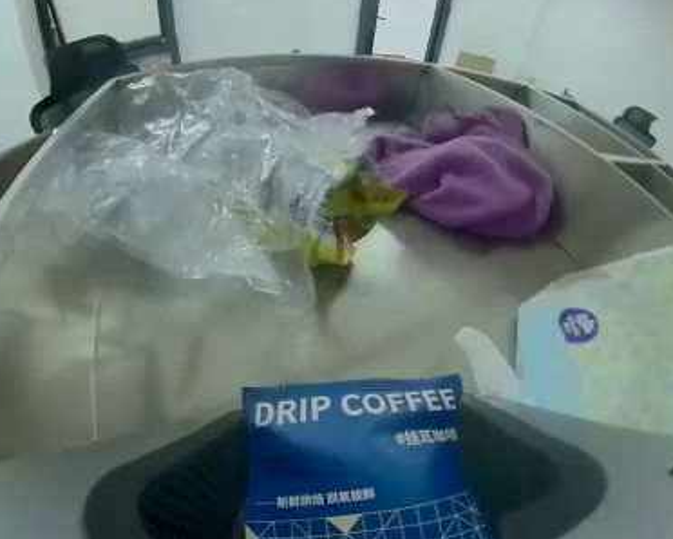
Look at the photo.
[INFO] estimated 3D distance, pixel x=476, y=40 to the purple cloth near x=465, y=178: 312.9 cm
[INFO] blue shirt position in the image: not visible
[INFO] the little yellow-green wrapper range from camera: 15.2 cm
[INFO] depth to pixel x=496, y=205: 18.0 cm
